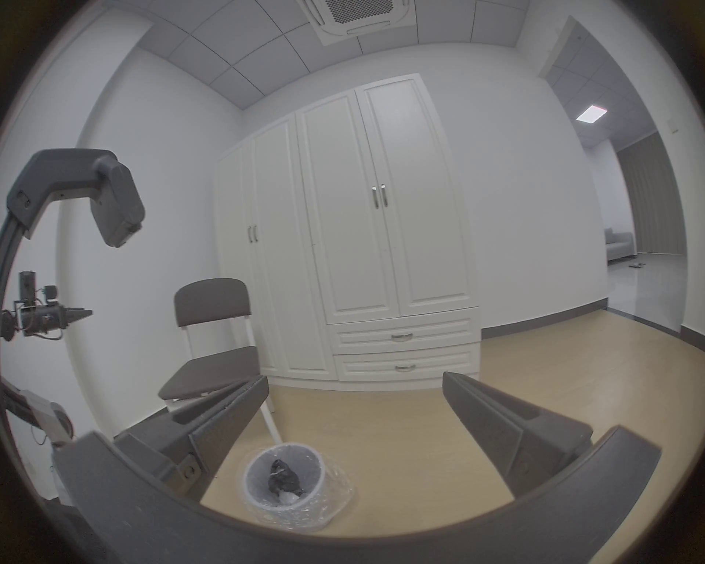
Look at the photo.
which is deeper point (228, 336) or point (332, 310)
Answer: point (228, 336)
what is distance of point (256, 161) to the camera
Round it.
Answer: 41 inches
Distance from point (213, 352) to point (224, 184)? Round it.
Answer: 50 inches
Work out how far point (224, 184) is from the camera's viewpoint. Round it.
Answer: 45 inches
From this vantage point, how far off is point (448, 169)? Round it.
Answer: 30 inches
